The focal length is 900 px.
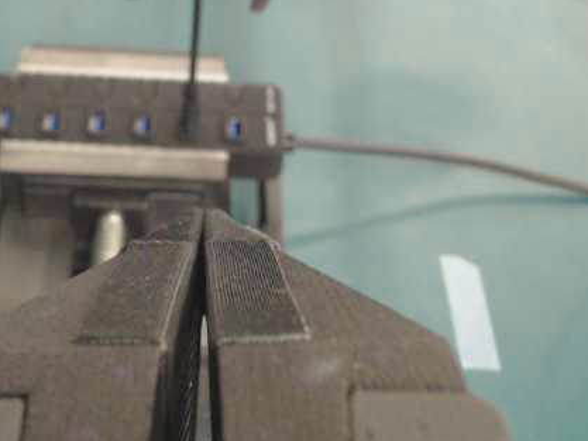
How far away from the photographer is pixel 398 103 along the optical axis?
50.1 cm

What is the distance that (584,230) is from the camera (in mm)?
461

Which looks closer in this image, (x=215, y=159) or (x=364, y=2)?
(x=215, y=159)

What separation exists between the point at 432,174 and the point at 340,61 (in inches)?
3.65

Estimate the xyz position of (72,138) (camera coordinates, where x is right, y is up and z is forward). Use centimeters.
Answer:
(-9.7, 3.6, 38.7)

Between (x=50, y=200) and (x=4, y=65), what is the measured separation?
13.2 centimetres

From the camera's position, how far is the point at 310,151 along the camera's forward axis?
1.545 ft

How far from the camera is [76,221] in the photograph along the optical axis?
1.278 ft

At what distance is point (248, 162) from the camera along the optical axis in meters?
0.40

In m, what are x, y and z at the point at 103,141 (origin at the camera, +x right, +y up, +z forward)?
(-0.083, 0.034, 0.387)

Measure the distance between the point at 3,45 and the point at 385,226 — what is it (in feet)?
0.77

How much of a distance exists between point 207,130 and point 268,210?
0.182 ft

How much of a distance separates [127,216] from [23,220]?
0.05m

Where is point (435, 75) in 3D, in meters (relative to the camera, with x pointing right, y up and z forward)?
(0.081, 0.083, 0.519)

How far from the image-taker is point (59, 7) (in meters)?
0.52

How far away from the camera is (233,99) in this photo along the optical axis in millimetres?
413

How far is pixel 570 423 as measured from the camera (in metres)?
0.39

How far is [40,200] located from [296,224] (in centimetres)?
12.4

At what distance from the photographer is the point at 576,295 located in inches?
17.15
